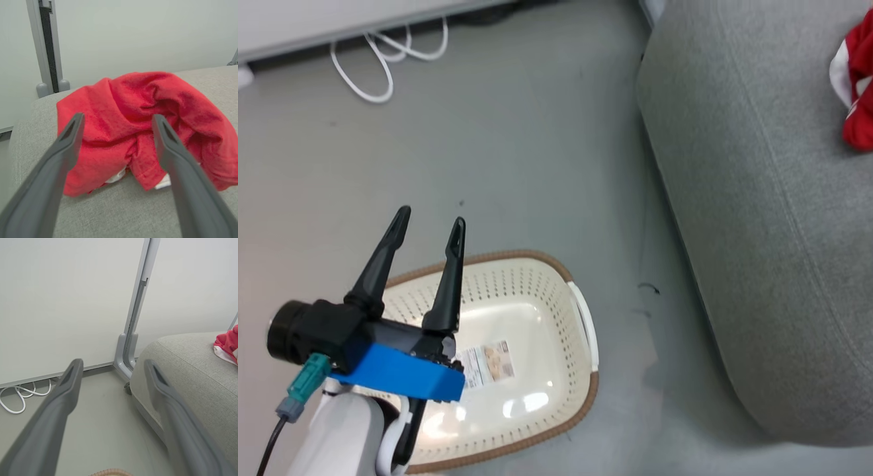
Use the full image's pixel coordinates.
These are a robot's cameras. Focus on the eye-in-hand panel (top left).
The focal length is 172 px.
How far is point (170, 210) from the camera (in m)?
0.184
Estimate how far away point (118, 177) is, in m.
0.195
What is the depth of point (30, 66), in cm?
56.5
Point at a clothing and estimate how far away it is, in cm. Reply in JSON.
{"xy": [142, 96], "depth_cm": 17.7}
